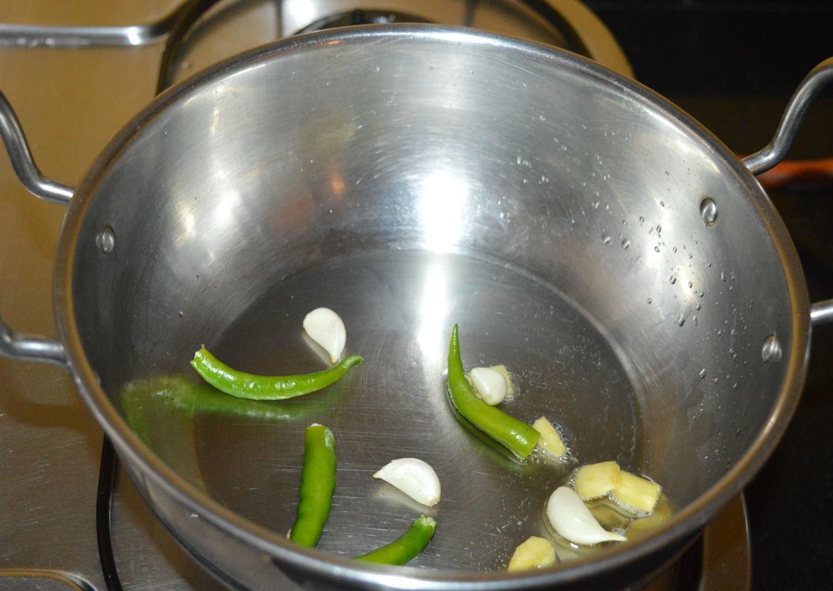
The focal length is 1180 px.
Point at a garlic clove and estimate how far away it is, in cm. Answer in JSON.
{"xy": [576, 519], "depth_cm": 40.3}
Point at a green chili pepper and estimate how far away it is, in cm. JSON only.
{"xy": [266, 382], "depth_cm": 43.8}
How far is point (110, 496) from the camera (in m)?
0.394
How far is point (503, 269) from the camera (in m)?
0.504
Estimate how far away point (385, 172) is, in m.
0.508
